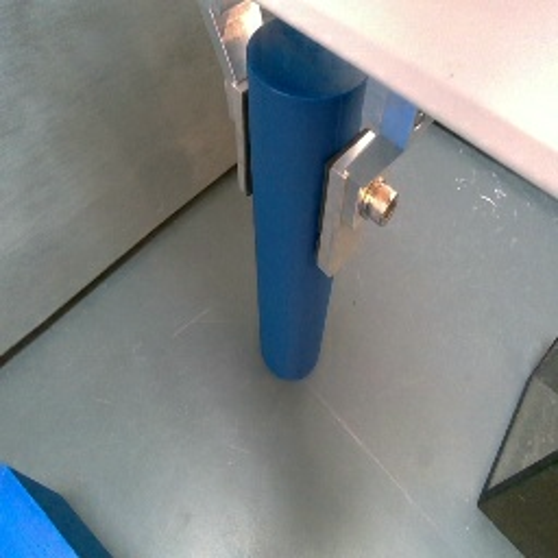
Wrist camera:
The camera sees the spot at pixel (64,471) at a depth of 19 cm.
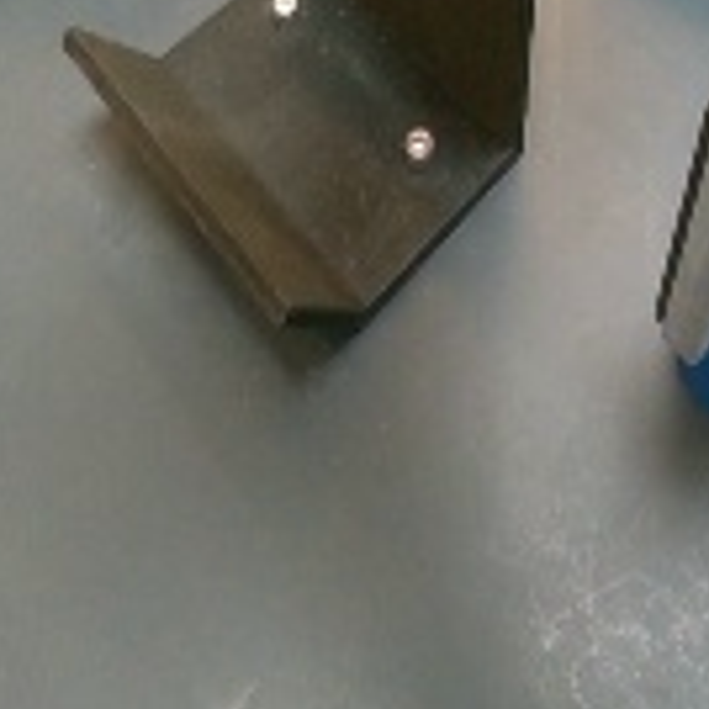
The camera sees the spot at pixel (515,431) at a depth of 25 cm.
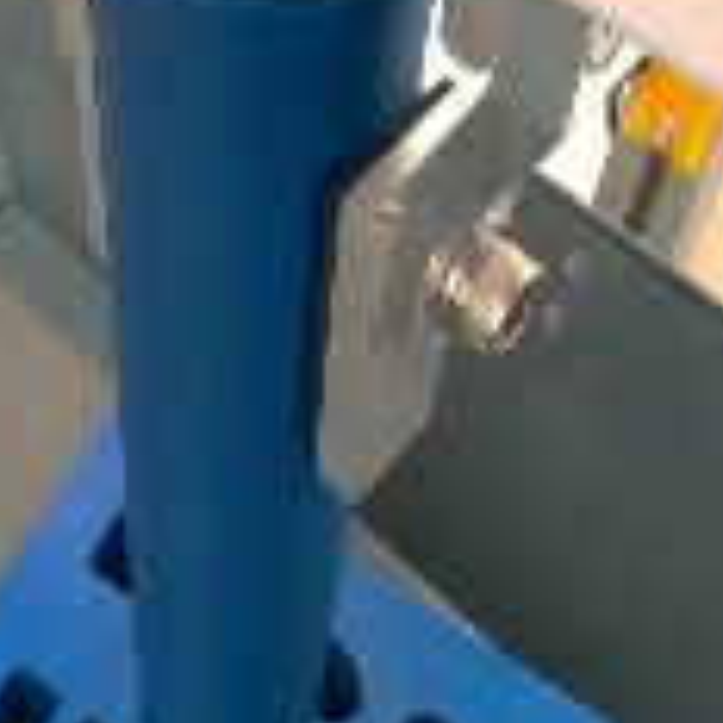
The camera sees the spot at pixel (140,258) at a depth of 12 cm.
